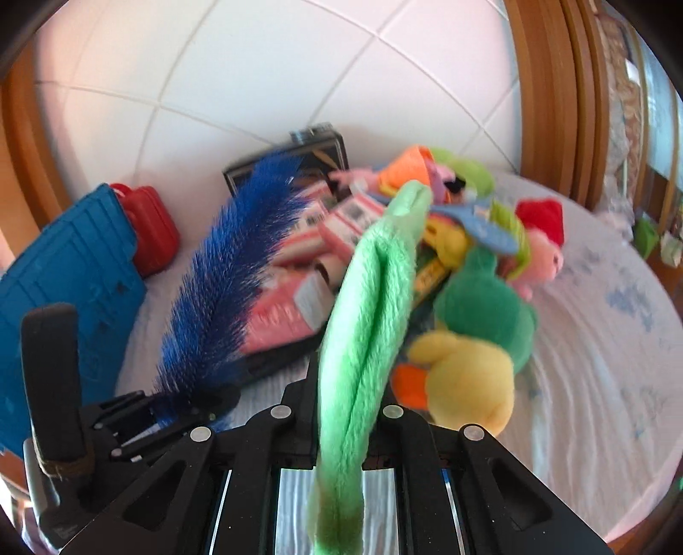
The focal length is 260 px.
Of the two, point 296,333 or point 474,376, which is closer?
point 474,376

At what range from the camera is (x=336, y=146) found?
0.519m

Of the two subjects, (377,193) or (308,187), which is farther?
(308,187)

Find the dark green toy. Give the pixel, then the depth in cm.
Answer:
(487, 307), 20.3 cm

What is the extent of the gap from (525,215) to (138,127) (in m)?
0.916

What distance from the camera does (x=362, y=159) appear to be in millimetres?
661

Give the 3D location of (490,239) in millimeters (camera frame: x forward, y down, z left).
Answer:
(240, -53, -162)

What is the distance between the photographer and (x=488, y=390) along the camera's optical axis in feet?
0.523

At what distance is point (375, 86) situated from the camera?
0.528 meters

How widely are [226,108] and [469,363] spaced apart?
720mm

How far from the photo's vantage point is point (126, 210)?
1.568ft

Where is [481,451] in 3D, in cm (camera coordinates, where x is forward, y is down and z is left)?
(5.4, 4.4, -3.9)

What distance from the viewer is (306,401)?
83 mm

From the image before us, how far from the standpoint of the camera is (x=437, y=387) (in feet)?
0.583

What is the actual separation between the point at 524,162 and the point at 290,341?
2.912 ft

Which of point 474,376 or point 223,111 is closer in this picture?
point 474,376

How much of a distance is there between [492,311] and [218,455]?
0.734 ft

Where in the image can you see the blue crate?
(68, 299)

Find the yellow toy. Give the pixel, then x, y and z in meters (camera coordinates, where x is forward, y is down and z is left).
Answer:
(465, 380), at (0.167, 0.065, -0.094)

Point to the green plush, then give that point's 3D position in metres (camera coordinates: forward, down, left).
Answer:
[376, 299], at (0.070, 0.002, -0.011)

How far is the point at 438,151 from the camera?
524 millimetres
